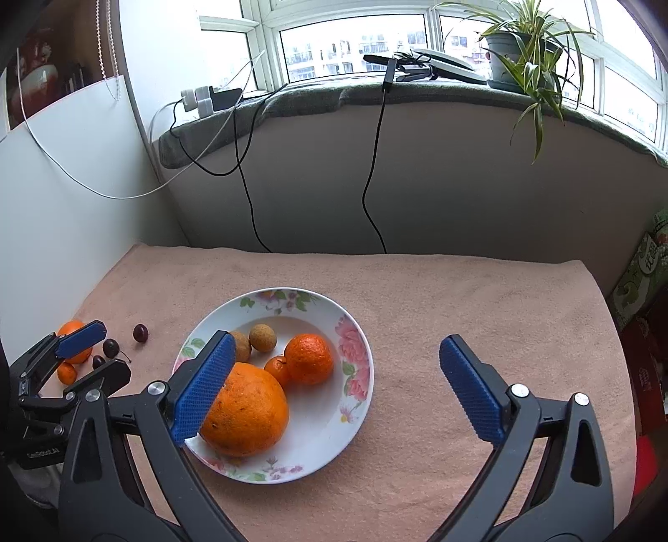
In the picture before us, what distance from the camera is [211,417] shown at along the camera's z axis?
0.418 feet

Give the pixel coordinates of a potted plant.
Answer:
[518,54]

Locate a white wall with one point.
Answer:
(63, 217)

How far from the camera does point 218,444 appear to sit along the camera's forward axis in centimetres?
12.3

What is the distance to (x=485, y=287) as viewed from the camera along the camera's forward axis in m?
0.25

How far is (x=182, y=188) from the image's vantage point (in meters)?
0.49

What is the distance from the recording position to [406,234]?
0.43 metres

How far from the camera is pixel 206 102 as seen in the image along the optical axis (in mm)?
385

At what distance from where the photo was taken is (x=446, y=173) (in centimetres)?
34.9

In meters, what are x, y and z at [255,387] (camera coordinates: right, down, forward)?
(-0.053, 0.081, 0.149)

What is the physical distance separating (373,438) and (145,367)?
0.26 meters

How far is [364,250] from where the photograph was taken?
1.560ft

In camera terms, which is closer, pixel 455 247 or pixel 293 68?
pixel 455 247

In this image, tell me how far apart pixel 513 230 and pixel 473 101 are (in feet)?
0.77

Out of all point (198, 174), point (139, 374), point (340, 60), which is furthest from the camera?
point (340, 60)

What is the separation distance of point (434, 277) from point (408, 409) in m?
0.15

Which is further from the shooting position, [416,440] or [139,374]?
[139,374]

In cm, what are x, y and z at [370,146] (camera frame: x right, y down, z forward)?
(5.0, -17.4, 35.1)

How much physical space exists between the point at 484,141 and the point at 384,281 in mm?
260
